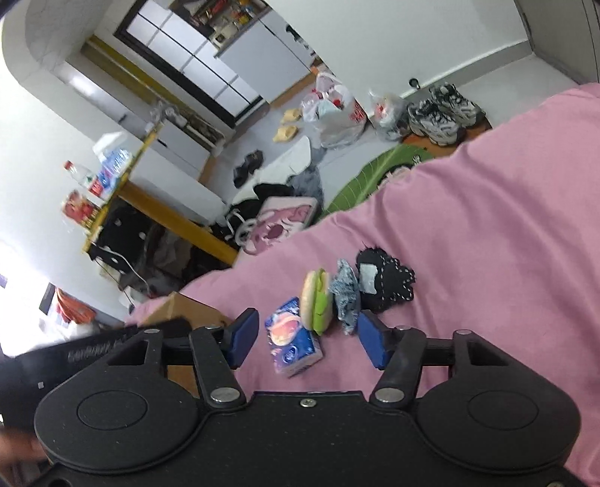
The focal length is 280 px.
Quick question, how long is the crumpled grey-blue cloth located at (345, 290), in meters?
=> 0.054 meters
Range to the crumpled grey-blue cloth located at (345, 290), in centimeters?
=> 22.3 centimeters
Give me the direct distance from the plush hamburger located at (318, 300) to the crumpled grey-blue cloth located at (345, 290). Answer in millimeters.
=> 27 millimeters
